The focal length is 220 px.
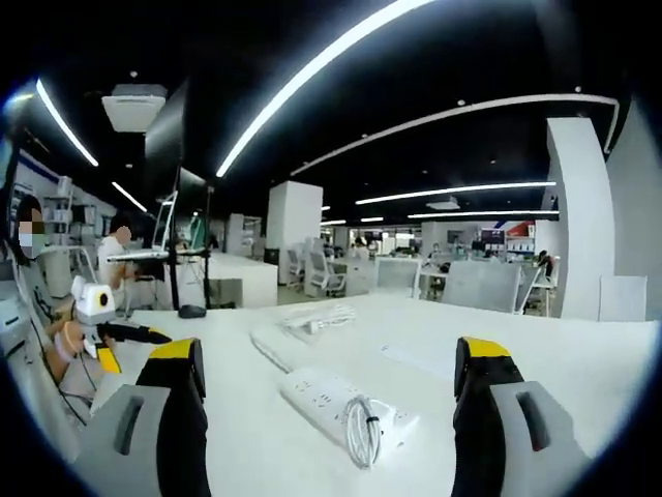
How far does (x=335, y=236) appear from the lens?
16.990ft

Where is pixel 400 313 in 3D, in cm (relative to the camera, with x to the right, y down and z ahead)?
(27.5, 25.5, 78.5)

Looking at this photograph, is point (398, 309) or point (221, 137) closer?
point (398, 309)

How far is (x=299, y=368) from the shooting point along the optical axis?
37.2cm

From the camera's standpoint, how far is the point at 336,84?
6.484 feet

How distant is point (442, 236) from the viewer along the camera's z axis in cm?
423.8

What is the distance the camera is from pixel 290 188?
447.9 cm

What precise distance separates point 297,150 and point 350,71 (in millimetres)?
1969

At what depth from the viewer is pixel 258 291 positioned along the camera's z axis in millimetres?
2090

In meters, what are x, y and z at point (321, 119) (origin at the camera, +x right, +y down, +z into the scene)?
(-0.112, -1.767, 2.673)

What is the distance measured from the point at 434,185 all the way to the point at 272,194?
11.787ft

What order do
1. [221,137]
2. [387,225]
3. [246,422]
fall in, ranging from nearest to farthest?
1. [246,422]
2. [221,137]
3. [387,225]

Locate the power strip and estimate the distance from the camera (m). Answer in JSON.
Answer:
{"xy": [326, 396], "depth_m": 0.249}

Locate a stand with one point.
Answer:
(186,249)

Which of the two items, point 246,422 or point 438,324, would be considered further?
point 438,324

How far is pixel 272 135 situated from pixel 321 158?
959 mm

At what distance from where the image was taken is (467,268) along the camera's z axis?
104.9 centimetres

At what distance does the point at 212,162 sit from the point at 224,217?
1.68m

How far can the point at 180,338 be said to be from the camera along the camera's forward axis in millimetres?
402
